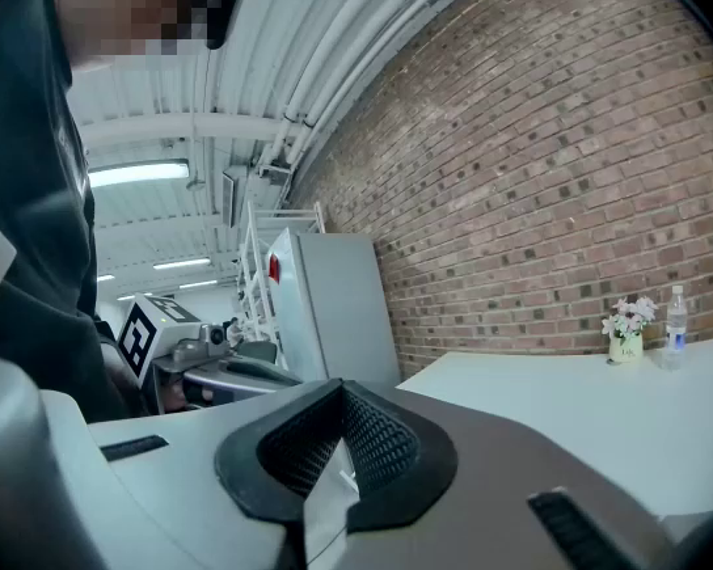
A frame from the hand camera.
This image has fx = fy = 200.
In this photo, of the spot at pixel [289, 265] and the spot at pixel [389, 262], the one closer to the camera is the spot at pixel [289, 265].
From the lens, the spot at pixel [414, 343] is about 44 inches away.
Measured point to point, the spot at pixel [160, 248] and the spot at pixel [289, 265] are 156 inches apart.
Of the spot at pixel [286, 357] and the spot at pixel [160, 248], the one nearer the lens is the spot at pixel [286, 357].
Seen from the camera, the spot at pixel [282, 362] lies at a depth of 50 inches.
The actual distance between the spot at pixel [282, 362] and the spot at pixel [302, 417] is close to 53 inches.
In this image, the depth of the spot at pixel [302, 417] is roughly 3 inches.
